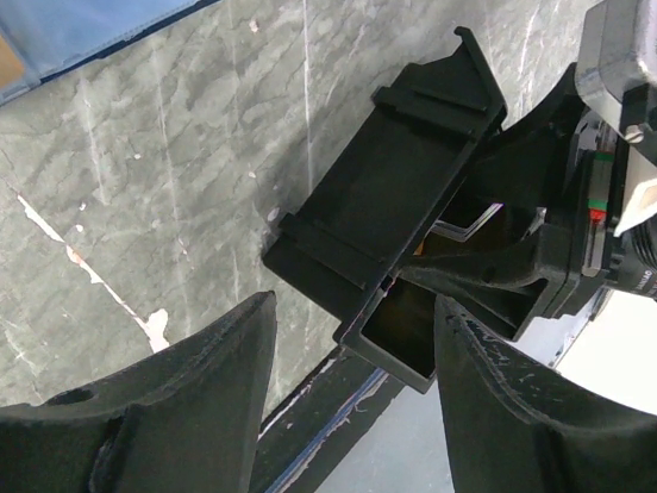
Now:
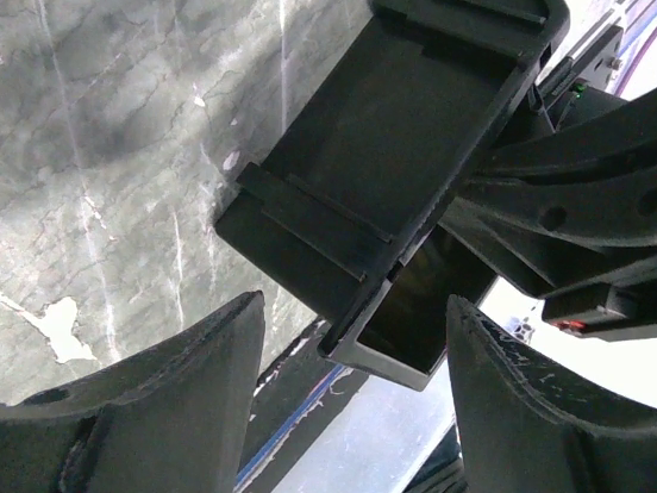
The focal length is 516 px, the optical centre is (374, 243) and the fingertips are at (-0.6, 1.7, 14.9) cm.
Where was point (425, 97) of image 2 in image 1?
[411, 163]
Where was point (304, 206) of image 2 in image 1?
[326, 242]
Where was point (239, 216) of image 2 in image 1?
[279, 251]
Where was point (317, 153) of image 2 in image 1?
[336, 205]
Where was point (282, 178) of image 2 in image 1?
[311, 222]
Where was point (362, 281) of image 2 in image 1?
[363, 289]
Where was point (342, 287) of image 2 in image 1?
[350, 296]
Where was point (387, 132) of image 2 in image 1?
[382, 190]
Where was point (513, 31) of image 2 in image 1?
[467, 116]
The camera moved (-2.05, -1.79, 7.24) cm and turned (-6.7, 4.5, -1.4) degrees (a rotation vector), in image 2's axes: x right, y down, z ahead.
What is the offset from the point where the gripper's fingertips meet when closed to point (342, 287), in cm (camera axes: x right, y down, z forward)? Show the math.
Match in image 1: (350, 296)
Lens distortion: small
Corrected for the turn = (350, 296) rotated by (6.7, -4.5, 1.4) degrees = (309, 235)
Shift in y = 235 - 287 = -52 px
Pixels from centre = 235 - 243 = -8 px
Depth = (focal length * move down - pixels from centre * move ahead) / shift = (516 * (-1.79) - (-8) * 7.24) / (-52) = (-923.64 - (-57.92)) / (-52) = -865.72 / (-52) = 16.6 cm
Right of the camera = (x - centre x) * depth / focal length = (342 - 374) * 16.6 / 516 = -1.0 cm
Down from the camera = (y - centre y) * depth / focal length = (287 - 243) * 16.6 / 516 = 1.4 cm
Offset = (right, down, depth) - fingertips = (-1.0, 1.4, 16.6) - (-0.6, 1.7, 14.9) = (-0.4, -0.3, 1.7) cm
Would the fingertips close on that exact spot? maybe
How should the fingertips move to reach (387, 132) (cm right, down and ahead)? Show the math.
Match in image 1: (382, 190)
Lens distortion: small
Corrected for the turn = (382, 190) rotated by (6.7, -4.5, 1.4) degrees = (343, 128)
Shift in x = 343 - 387 = -44 px
Pixels from centre = 343 - 374 = -31 px
Depth = (focal length * move right - pixels from centre * move ahead) / shift = (516 * (-2.05) - (-31) * 7.24) / (-44) = (-1057.8 - (-224.44)) / (-44) = -833.36 / (-44) = 18.9 cm
Right of the camera = (x - centre x) * depth / focal length = (387 - 374) * 18.9 / 516 = 0.5 cm
Down from the camera = (y - centre y) * depth / focal length = (132 - 243) * 18.9 / 516 = -4.1 cm
Offset = (right, down, depth) - fingertips = (0.5, -4.1, 18.9) - (-0.6, 1.7, 14.9) = (1.1, -5.8, 4.0) cm
Would the fingertips close on that exact spot? no
